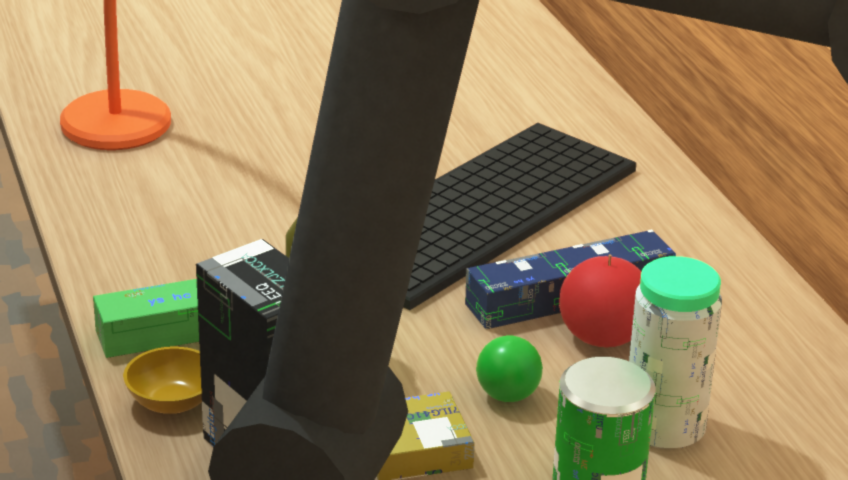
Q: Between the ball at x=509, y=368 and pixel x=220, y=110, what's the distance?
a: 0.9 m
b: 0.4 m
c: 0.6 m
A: c
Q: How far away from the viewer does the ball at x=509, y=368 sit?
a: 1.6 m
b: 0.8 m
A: a
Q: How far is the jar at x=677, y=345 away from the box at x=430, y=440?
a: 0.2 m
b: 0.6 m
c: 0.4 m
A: a
